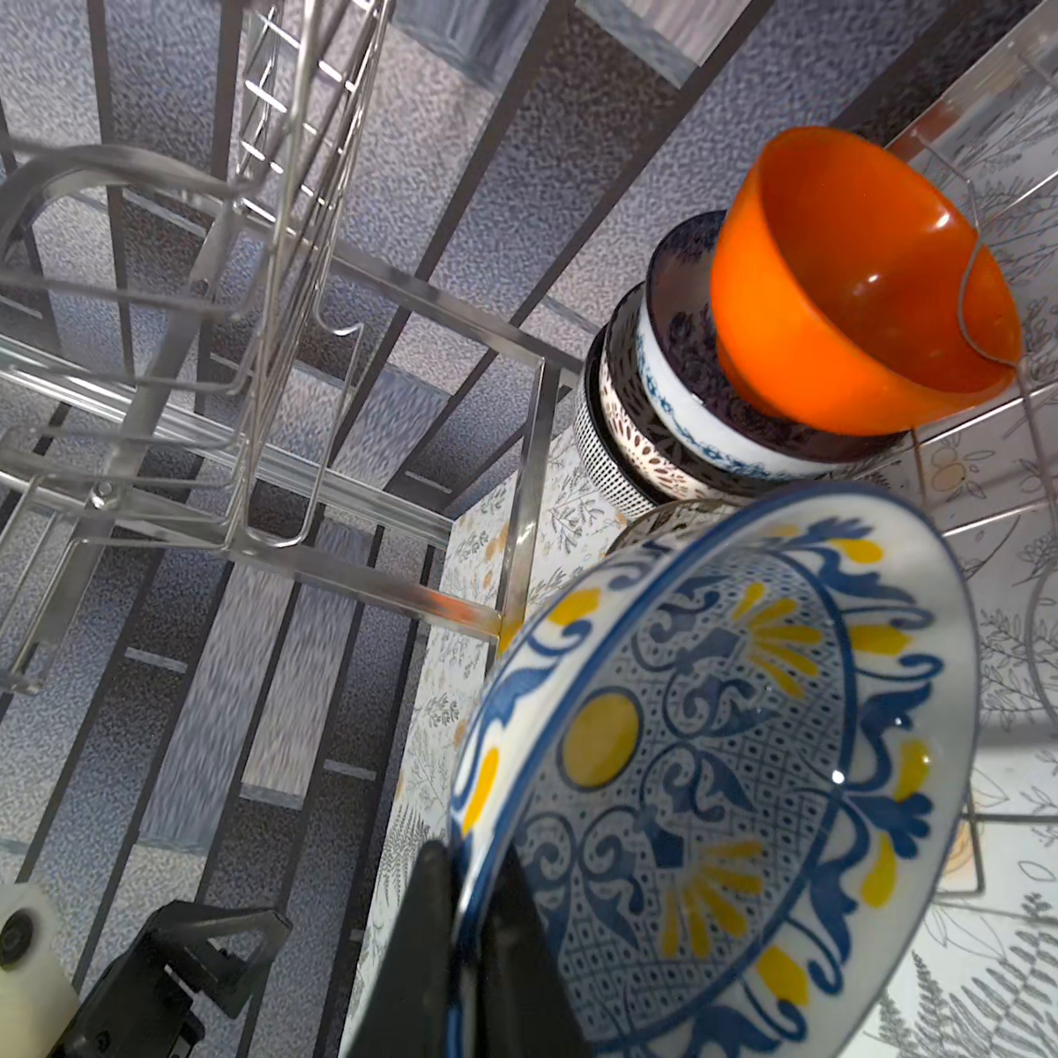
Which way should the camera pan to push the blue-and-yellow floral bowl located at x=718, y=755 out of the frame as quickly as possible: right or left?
left

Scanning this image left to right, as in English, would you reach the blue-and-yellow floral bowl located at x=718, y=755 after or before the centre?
after

